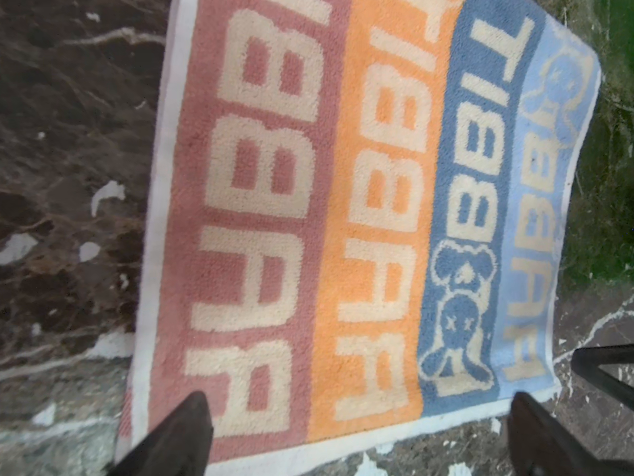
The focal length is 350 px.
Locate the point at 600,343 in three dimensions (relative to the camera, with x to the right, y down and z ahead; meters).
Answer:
(0.251, 0.087, 0.291)

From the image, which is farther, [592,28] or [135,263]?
[592,28]

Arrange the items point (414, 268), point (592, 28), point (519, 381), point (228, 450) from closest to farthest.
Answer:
point (228, 450)
point (414, 268)
point (519, 381)
point (592, 28)

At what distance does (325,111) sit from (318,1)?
4.4cm

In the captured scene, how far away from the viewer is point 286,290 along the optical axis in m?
0.16

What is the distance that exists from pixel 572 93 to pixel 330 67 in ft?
0.63

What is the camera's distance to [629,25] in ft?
0.89

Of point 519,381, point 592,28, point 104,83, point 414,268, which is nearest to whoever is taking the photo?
point 104,83

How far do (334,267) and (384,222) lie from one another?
1.30 inches

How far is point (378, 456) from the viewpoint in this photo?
7.64 inches

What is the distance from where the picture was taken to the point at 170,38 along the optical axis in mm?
129

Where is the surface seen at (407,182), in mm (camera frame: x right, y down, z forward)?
(47, -27, 175)

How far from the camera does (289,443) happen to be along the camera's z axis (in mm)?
161

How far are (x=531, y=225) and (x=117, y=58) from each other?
237mm

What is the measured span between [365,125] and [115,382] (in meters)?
0.14

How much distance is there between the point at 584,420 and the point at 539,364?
4.33 inches

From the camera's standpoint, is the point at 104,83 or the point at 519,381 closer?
the point at 104,83

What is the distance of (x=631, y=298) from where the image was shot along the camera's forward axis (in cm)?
31.0

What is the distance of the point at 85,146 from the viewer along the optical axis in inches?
4.98

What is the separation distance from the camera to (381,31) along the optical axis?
0.531 feet

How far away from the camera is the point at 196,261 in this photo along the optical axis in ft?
0.46

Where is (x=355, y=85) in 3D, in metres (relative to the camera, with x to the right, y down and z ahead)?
(0.018, -0.067, 0.159)

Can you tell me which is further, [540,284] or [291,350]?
[540,284]
